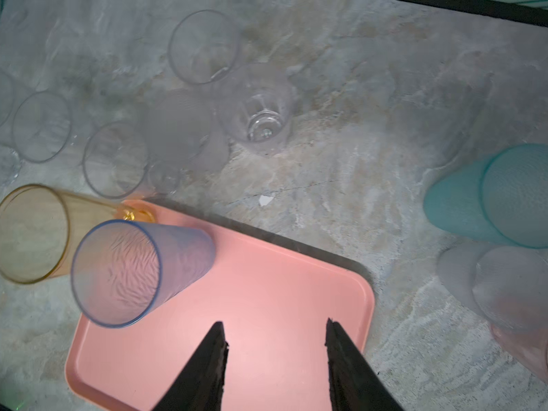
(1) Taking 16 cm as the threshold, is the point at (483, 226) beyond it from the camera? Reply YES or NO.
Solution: YES
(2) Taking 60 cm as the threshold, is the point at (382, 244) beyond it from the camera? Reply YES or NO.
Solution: NO
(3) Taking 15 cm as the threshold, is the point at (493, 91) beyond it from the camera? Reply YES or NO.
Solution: YES
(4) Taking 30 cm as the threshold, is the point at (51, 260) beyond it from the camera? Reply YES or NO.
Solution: NO
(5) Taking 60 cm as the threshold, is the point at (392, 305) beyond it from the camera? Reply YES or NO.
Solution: NO
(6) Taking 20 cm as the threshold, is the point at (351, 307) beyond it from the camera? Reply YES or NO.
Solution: YES
